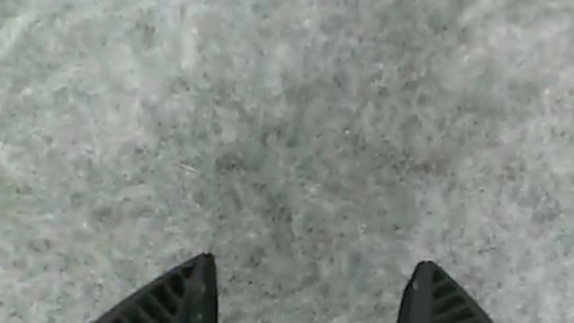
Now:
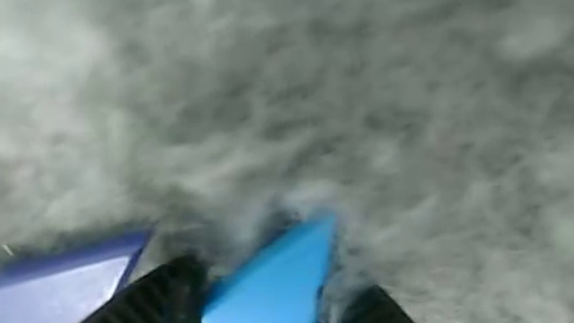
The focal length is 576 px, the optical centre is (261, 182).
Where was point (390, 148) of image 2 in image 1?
out of view
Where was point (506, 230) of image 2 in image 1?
out of view
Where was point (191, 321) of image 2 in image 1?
on the gripper
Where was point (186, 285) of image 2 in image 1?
on the gripper
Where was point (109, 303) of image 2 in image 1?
on the gripper
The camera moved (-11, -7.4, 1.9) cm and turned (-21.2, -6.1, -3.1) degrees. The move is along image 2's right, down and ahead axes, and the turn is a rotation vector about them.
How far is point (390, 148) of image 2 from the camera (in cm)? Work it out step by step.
Match in image 1: out of view, so can't triangulate
Depth ≈ 10.7 cm
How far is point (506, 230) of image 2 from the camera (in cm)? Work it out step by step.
Match in image 1: out of view, so can't triangulate
Depth ≈ 11.2 cm
